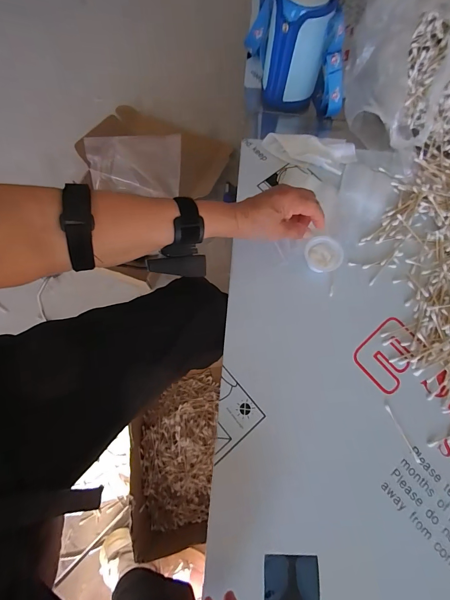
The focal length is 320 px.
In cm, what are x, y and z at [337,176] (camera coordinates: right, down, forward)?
(18.4, -20.2, 50.3)

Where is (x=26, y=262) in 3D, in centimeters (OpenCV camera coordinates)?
(-16.5, -3.2, 27.2)

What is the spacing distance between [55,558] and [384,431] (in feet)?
1.354

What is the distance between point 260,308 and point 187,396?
0.443 meters

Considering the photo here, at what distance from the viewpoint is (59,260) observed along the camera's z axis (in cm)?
29.8

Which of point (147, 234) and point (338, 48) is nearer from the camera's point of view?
point (147, 234)

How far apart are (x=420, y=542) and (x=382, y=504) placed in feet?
0.178

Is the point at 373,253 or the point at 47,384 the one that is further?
the point at 373,253

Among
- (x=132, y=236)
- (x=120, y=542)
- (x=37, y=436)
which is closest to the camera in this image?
(x=132, y=236)

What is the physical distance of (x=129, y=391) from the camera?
1.370ft

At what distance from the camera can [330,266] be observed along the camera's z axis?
1.454ft

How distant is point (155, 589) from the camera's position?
0.581m

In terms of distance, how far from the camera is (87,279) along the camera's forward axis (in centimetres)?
95.0

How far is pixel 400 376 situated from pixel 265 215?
277mm

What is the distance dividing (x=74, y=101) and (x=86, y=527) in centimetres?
207.5

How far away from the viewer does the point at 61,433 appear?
38.2cm

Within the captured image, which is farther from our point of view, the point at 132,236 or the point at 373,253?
the point at 373,253

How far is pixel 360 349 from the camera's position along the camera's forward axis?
0.429 meters

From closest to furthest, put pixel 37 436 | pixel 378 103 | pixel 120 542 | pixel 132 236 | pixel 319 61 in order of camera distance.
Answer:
1. pixel 132 236
2. pixel 37 436
3. pixel 378 103
4. pixel 319 61
5. pixel 120 542

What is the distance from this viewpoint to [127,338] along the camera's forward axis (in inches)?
17.05

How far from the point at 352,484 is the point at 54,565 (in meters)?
0.350

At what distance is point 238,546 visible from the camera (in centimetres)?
36.1

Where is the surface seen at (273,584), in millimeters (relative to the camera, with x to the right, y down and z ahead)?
(53, 305, 354)
